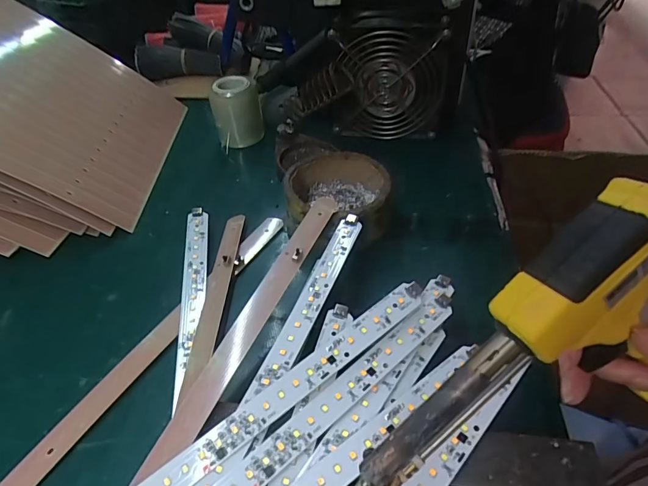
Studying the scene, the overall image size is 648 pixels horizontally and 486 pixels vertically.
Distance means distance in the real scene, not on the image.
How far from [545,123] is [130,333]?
1063mm

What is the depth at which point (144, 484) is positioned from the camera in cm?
21.6

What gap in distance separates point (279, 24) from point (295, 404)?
0.353 meters

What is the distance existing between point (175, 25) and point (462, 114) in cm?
37.6

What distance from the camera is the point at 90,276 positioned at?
34.1 centimetres

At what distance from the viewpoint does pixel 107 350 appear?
293 mm

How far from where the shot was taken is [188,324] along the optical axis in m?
0.301

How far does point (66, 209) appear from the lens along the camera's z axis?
1.157 ft

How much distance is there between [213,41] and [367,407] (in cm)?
49.5

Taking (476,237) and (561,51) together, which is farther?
(561,51)

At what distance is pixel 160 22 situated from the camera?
0.610m

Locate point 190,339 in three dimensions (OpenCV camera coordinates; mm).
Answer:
(-92, 67, 294)

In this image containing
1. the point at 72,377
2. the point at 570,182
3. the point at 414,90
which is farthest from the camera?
the point at 570,182

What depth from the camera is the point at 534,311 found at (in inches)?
6.65

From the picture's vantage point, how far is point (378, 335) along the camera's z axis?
0.837 feet

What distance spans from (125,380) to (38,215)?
180 millimetres

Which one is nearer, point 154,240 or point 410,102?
point 154,240

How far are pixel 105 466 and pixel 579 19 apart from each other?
105.4cm

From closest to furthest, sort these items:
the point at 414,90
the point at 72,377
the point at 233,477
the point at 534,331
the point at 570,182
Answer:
1. the point at 534,331
2. the point at 233,477
3. the point at 72,377
4. the point at 414,90
5. the point at 570,182

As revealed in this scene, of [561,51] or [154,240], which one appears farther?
[561,51]

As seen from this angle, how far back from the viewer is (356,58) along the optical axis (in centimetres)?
39.6

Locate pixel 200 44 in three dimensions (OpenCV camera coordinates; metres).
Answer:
(-0.162, -0.260, 0.558)

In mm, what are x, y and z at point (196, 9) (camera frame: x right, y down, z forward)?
(-203, -371, 676)
